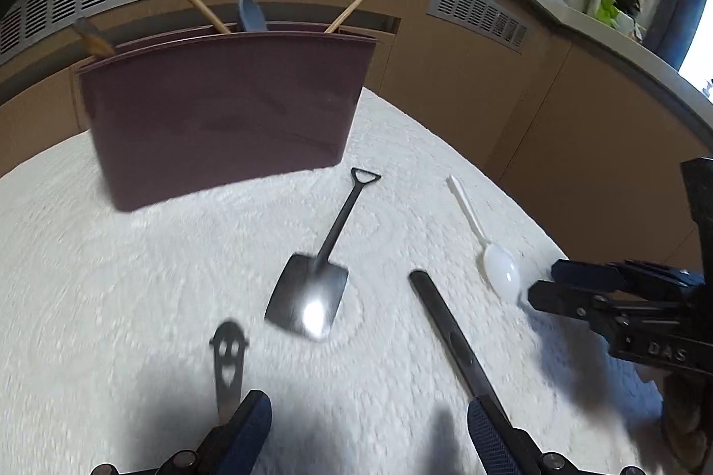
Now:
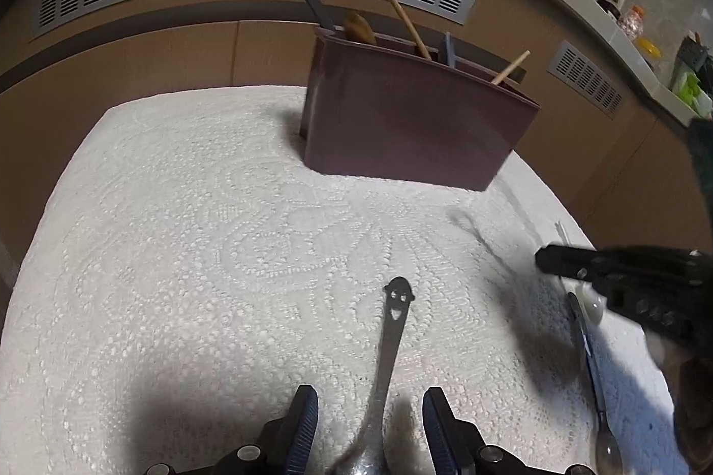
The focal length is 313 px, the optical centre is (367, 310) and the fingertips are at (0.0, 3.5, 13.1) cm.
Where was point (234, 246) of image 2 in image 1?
[40, 333]
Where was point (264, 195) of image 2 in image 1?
[68, 263]
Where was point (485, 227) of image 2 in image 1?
[329, 212]
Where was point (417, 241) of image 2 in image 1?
[221, 264]
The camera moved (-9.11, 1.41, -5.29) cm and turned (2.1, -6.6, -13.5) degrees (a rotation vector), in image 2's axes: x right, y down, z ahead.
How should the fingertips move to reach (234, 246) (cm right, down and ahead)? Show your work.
Match in image 1: (40, 333)
Lens distortion: too large to triangulate
Depth by eye ≈ 17.5 cm
Right of the camera ≈ -8.1 cm
Down from the camera ≈ -3.9 cm
From the fingertips = (right, down, depth) − fingertips = (-8.1, -3.9, 17.5) − (0.0, 3.5, 13.1) = (-8.1, -7.4, 4.4) cm
Between the fingers? no
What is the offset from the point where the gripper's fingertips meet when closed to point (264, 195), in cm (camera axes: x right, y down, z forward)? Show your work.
Match in image 1: (68, 263)
Lens distortion: too large to triangulate
Depth by eye ≈ 20.4 cm
Right of the camera ≈ -7.3 cm
Down from the camera ≈ -8.1 cm
From the fingertips = (right, down, depth) − fingertips = (-7.3, -8.1, 20.4) − (0.0, 3.5, 13.1) = (-7.3, -11.6, 7.3) cm
Between the fingers? no
